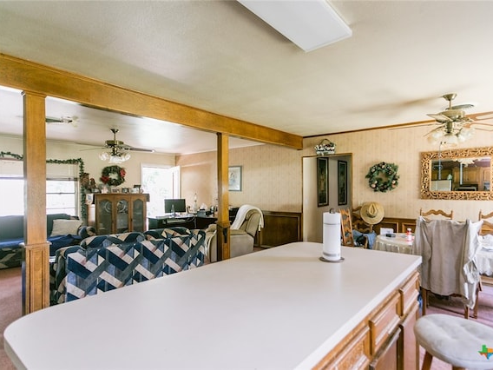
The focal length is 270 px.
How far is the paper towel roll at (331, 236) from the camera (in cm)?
166.5
